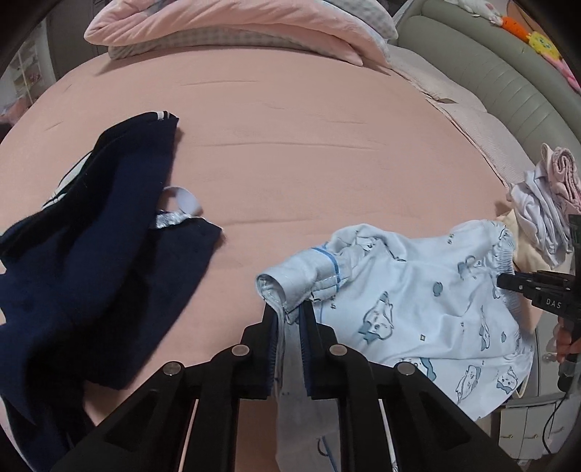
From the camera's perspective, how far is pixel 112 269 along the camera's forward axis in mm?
108

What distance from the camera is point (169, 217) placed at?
0.15m

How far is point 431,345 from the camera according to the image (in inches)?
4.71

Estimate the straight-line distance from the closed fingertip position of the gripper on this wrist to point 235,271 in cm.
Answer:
4.3

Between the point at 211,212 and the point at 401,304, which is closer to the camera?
the point at 401,304

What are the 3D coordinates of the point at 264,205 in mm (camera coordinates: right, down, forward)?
(-18, -34, 175)

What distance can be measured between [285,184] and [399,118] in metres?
0.29

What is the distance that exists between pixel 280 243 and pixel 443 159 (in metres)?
0.32

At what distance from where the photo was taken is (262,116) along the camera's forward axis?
233mm

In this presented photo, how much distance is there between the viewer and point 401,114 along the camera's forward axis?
319mm

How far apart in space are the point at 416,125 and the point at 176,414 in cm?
47.1

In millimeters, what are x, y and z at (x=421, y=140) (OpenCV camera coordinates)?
(223, -178, 288)

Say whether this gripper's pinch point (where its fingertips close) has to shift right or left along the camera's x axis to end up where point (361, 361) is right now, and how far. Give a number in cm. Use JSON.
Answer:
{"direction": "right", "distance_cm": 2.7}

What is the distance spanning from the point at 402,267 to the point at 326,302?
67 millimetres

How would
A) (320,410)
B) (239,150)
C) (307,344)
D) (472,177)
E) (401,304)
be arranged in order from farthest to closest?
(472,177), (239,150), (401,304), (320,410), (307,344)

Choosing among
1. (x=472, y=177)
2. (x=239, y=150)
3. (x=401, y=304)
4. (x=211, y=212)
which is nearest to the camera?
(x=401, y=304)

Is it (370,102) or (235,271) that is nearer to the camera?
(235,271)

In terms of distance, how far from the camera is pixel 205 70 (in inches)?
11.52

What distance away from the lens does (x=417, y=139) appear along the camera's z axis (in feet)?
0.93

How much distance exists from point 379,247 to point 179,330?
0.15m

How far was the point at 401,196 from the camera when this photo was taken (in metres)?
0.21

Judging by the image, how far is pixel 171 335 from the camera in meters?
0.12

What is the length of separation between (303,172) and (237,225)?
0.08m

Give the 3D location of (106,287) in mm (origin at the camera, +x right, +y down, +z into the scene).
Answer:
(-110, 24, 102)

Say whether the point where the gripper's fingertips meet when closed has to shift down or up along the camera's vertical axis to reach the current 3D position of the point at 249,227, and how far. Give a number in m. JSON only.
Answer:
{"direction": "up", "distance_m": 0.050}

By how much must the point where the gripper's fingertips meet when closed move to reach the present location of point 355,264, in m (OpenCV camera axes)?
(0.046, -0.024, 0.013)

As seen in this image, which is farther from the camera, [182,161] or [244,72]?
[244,72]
